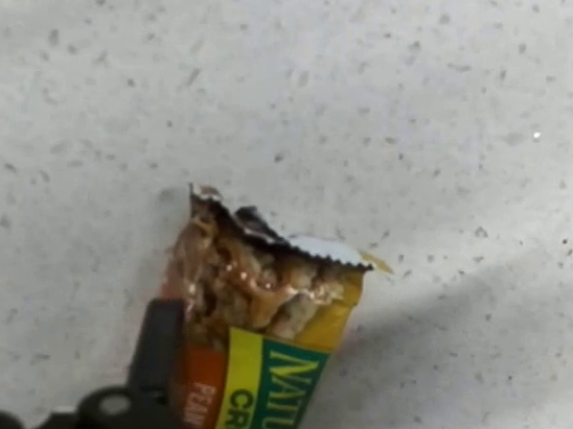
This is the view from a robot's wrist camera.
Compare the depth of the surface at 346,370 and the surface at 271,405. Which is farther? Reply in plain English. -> Of the surface at 346,370 and the surface at 271,405, the camera is farther from the surface at 346,370.
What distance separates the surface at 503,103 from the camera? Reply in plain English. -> The depth of the surface at 503,103 is 19 cm.
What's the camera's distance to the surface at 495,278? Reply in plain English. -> Seen from the camera, the surface at 495,278 lies at a depth of 21 cm.
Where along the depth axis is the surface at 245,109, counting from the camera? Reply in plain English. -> Relative to the camera, the surface at 245,109 sits at a depth of 18 cm.
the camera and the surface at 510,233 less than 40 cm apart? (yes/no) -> yes
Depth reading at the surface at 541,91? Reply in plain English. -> The surface at 541,91 is at a depth of 19 cm.
